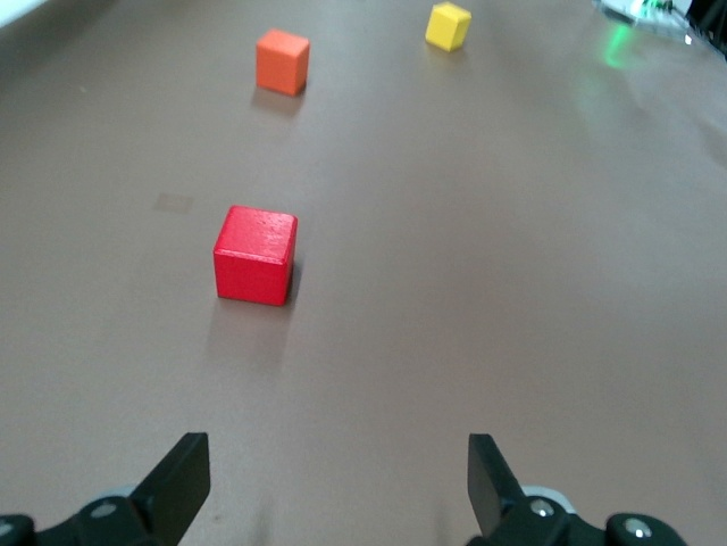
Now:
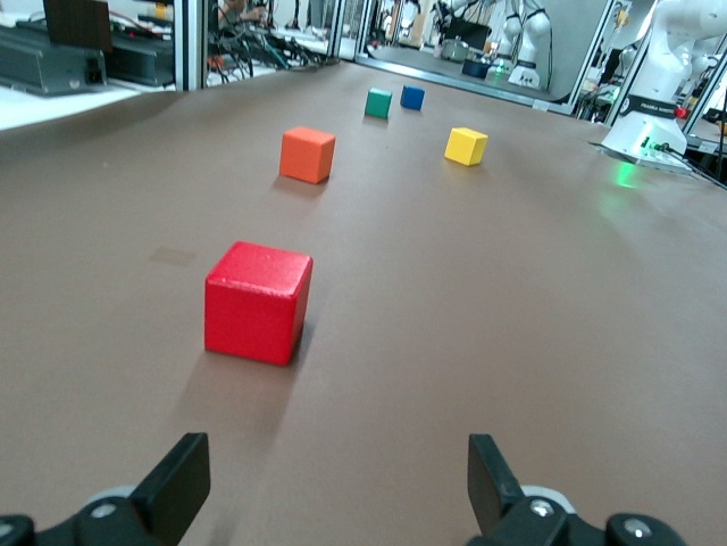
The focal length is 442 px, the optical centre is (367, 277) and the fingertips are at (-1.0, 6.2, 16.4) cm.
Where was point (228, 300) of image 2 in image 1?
[233, 266]
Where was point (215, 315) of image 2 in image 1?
[223, 276]
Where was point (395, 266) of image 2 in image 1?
[371, 194]
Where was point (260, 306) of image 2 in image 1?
[258, 269]
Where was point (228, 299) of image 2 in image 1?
[233, 265]
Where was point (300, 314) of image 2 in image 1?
[290, 267]
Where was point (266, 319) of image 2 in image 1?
[263, 277]
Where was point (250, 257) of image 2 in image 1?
[245, 225]
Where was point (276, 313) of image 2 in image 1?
[271, 273]
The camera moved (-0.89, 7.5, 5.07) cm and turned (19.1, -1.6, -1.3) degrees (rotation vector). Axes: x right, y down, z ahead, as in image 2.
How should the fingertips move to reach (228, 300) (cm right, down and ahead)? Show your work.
Same point in image 1: (233, 266)
Lens distortion: small
With the camera's turn undone = (233, 266) rotated by (-19.1, 1.6, 1.3) degrees = (239, 414)
Shift in y = 414 − 300 = 114 px
Pixels from centre = 414 − 277 = 137 px
Depth = (focal length × move down − pixels from centre × move ahead) / shift = (442 × 7.5 − 137 × 5.07) / 114 = (3315 − 694.59) / 114 = 2620.41 / 114 = 23.0 cm
Right of the camera = (x − centre x) × depth / focal length = (228 − 367) × 23.0 / 442 = -7.2 cm
Down from the camera = (y − centre y) × depth / focal length = (300 − 277) × 23.0 / 442 = 1.2 cm
Offset = (right, down, depth) − fingertips = (-7.2, 1.2, 23.0) − (-1.0, 6.2, 16.4) = (-6.2, -5.0, 6.6) cm
Between the fingers? no
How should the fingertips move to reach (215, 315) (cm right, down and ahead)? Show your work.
Same point in image 1: (223, 276)
Lens distortion: small
With the camera's turn undone = (223, 276) rotated by (-19.1, 1.6, 1.3) degrees = (227, 425)
Shift in y = 425 − 315 = 110 px
Pixels from centre = 425 − 277 = 148 px
Depth = (focal length × move down − pixels from centre × move ahead) / shift = (442 × 7.5 − 148 × 5.07) / 110 = (3315 − 750.36) / 110 = 2564.64 / 110 = 23.3 cm
Right of the camera = (x − centre x) × depth / focal length = (215 − 367) × 23.3 / 442 = -8.0 cm
Down from the camera = (y − centre y) × depth / focal length = (315 − 277) × 23.3 / 442 = 2.0 cm
Offset = (right, down, depth) − fingertips = (-8.0, 2.0, 23.3) − (-1.0, 6.2, 16.4) = (-7.0, -4.2, 6.9) cm
Between the fingers? no
